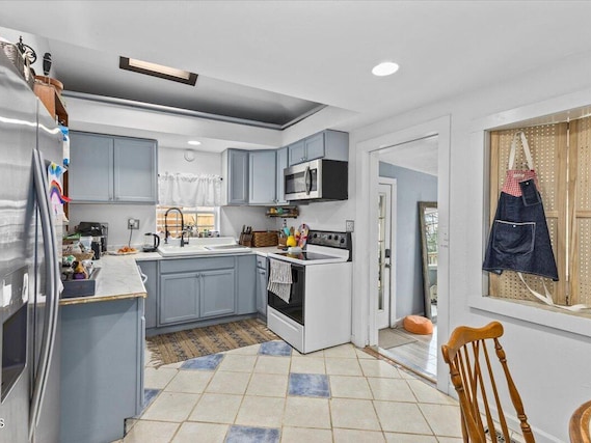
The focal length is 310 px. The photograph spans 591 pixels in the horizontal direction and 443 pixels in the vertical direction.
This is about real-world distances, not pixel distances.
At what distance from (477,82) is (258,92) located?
1992mm

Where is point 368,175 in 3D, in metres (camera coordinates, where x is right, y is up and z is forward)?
(0.73, 0.46, 3.19)

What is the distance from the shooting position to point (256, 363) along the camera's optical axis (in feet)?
9.19

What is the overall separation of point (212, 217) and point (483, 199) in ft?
11.0

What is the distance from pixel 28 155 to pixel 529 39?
224 cm

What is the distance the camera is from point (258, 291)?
3921 mm

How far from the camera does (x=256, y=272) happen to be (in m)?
3.95

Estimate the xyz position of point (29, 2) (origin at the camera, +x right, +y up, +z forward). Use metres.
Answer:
(-1.14, 0.94, 1.29)

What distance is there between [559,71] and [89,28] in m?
2.55

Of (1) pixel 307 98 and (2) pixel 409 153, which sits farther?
(2) pixel 409 153

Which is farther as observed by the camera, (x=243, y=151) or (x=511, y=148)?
(x=243, y=151)

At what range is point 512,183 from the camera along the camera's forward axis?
6.85ft

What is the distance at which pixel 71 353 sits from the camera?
64.3 inches

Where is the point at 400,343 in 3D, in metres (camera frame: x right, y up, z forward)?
(1.15, -1.35, 3.50)

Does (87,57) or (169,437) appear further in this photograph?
(87,57)

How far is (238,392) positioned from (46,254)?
1.89 meters

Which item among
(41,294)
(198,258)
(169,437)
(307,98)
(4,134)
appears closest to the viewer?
(4,134)

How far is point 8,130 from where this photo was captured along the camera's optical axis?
753 millimetres

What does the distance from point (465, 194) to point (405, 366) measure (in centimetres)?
161

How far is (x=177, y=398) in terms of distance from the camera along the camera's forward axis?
2.24 m

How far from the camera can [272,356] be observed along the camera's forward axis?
2954mm

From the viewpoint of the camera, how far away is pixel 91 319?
1693 mm

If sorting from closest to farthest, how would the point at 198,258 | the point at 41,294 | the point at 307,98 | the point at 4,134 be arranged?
1. the point at 4,134
2. the point at 41,294
3. the point at 307,98
4. the point at 198,258
